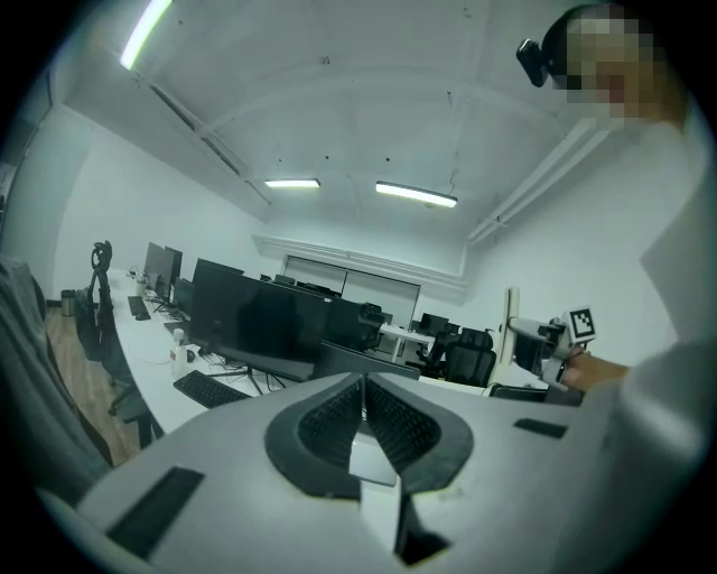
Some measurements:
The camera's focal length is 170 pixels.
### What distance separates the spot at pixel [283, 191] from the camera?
It's 385 centimetres away.

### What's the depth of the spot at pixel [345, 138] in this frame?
Approximately 211 centimetres.

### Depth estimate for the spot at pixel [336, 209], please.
389 centimetres, roughly.

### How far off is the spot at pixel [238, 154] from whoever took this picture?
Depth: 261 centimetres.

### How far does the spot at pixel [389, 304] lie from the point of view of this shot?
About 381 centimetres.

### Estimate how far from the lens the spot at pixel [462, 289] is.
Maybe 329 centimetres.

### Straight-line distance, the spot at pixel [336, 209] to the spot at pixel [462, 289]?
About 343 centimetres.

